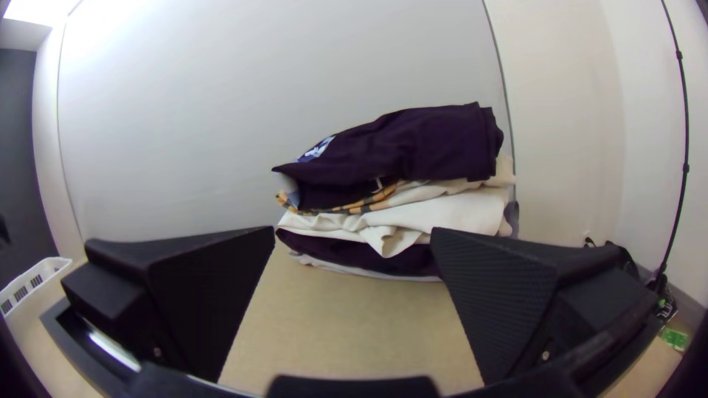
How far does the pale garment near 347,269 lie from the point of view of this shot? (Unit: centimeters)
about 34.8 cm

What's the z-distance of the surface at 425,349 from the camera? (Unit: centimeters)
about 18.9 cm

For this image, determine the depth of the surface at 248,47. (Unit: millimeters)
about 600 mm

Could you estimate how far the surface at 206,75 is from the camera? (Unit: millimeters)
about 600 mm

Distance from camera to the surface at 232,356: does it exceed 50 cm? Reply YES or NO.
NO

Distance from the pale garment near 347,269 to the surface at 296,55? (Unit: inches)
about 21.4 in

